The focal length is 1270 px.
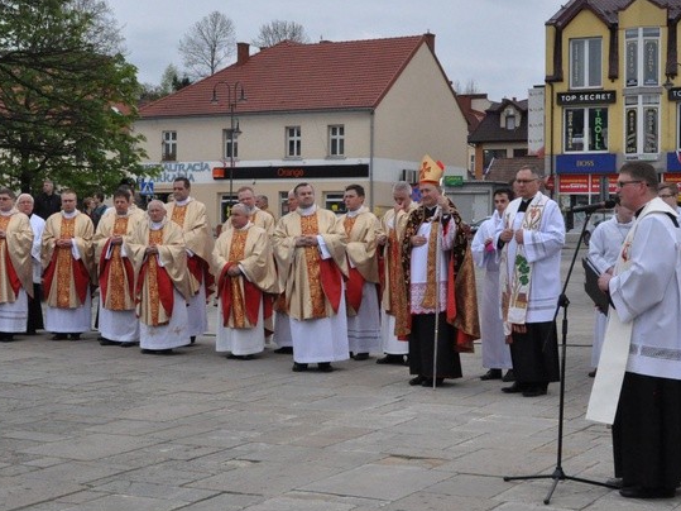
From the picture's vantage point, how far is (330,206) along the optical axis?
54.7 m

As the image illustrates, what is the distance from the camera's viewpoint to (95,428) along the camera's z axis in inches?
368

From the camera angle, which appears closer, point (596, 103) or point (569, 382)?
point (569, 382)

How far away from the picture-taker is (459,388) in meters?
11.5

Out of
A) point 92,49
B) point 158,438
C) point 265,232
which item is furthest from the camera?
point 92,49

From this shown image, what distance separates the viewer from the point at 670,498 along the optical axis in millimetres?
7125

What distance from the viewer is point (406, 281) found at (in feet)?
39.2

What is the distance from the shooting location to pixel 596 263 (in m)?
11.1

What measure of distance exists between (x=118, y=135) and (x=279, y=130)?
12307 millimetres

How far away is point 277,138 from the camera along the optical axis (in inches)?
2229

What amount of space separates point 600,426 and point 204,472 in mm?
3233

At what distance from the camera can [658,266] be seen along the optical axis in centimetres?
714

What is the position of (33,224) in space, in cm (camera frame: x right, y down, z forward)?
(-403, -41, 1653)

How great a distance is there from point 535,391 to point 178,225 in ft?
18.2

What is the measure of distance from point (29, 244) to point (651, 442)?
10688 mm

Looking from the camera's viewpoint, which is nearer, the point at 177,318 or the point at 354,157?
the point at 177,318

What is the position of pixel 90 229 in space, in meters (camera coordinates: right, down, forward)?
(-3.23, -0.33, 16.30)

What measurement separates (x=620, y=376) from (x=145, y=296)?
27.4 feet

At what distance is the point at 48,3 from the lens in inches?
1132

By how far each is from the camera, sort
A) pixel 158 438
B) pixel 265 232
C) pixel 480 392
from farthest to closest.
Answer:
pixel 265 232
pixel 480 392
pixel 158 438

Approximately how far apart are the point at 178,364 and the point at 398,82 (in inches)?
1718

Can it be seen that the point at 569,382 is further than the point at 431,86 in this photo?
No

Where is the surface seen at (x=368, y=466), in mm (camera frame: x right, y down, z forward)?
(172, 1311, 7947)
